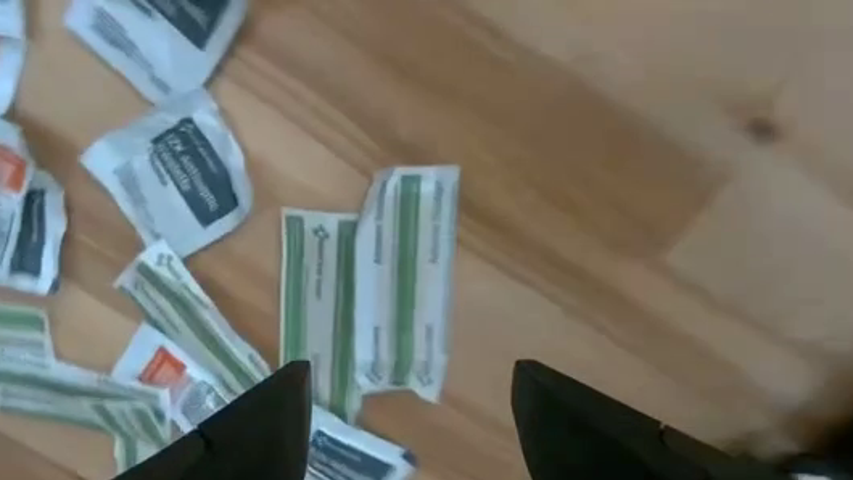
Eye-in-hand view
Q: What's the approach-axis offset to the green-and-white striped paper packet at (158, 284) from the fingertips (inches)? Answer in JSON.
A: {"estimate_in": 3.7}
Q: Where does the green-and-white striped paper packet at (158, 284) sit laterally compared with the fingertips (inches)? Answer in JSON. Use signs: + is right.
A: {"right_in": -3.6}
